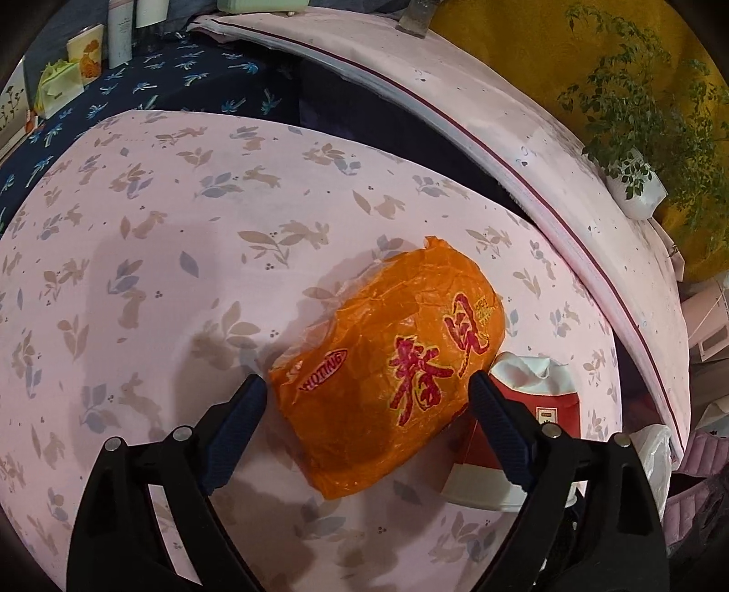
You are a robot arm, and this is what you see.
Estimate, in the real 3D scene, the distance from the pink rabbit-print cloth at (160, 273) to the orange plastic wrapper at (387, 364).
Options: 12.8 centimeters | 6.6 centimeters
12.8 centimeters
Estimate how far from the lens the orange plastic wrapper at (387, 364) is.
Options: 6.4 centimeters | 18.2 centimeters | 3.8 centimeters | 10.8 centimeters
10.8 centimeters
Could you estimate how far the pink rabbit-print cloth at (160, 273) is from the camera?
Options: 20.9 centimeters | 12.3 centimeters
12.3 centimeters
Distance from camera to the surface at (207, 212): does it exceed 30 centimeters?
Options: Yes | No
No
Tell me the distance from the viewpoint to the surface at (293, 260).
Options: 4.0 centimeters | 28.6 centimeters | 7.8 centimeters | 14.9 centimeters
14.9 centimeters
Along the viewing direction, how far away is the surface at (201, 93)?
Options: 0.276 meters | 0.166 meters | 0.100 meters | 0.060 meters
0.276 meters
